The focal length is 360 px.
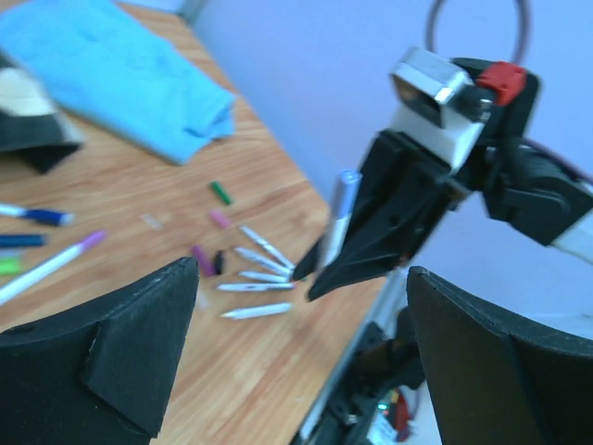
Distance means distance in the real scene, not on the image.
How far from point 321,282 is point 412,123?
130mm

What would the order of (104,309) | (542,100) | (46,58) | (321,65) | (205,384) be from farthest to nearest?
(321,65) → (542,100) → (46,58) → (205,384) → (104,309)

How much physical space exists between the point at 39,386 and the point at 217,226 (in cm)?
44.8

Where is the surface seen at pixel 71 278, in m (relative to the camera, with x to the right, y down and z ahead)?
(-0.217, 0.050, 0.337)

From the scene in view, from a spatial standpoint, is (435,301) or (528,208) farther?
(528,208)

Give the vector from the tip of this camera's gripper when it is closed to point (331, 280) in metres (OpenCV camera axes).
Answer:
(0.022, 0.021, 0.112)

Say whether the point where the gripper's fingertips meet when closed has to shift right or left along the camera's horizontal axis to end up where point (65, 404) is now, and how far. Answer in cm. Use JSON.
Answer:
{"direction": "left", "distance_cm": 4.5}

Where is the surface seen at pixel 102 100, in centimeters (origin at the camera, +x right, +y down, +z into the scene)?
(-24.9, -15.6, 44.6)

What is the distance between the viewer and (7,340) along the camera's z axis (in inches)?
2.48

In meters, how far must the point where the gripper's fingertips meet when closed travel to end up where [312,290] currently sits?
0.112

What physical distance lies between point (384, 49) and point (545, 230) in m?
0.484

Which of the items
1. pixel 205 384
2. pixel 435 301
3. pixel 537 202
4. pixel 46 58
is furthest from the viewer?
pixel 46 58

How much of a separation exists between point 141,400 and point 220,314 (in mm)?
334

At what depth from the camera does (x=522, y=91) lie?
0.268 meters

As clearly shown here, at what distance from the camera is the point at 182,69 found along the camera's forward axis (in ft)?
1.913

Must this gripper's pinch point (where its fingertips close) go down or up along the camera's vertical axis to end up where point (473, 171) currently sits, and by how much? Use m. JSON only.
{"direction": "up", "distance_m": 0.066}

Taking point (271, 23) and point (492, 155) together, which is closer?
point (492, 155)

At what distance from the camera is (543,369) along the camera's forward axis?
0.209 ft

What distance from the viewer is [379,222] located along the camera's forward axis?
0.836 ft

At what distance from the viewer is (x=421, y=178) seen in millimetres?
240

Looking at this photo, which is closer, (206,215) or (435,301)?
(435,301)

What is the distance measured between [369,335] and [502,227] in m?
0.334

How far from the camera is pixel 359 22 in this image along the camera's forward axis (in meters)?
0.662

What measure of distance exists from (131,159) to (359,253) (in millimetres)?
347

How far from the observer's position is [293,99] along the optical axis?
76.6cm

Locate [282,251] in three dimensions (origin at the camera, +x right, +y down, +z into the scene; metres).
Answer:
(-0.031, 0.040, 0.565)

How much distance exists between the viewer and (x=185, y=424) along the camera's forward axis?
0.334m
